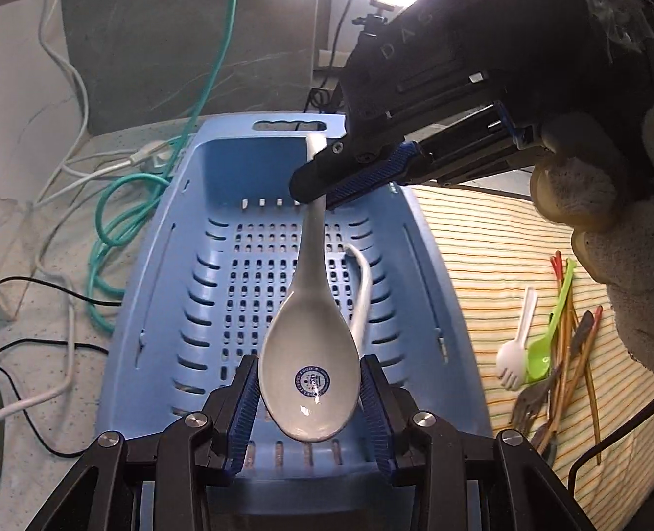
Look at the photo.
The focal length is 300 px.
Estimate how far from the lens the spot at pixel 390,415 is. 8.0cm
Estimate how far from the lens the spot at pixel 482,81 is. 7.4cm
Estimate how far from the lens the spot at pixel 79,227 is. 27.1cm
Estimate how far from the lens the spot at pixel 143,311 is. 13.8cm
Estimate how far from the lens the spot at pixel 291,334 is. 12.8cm
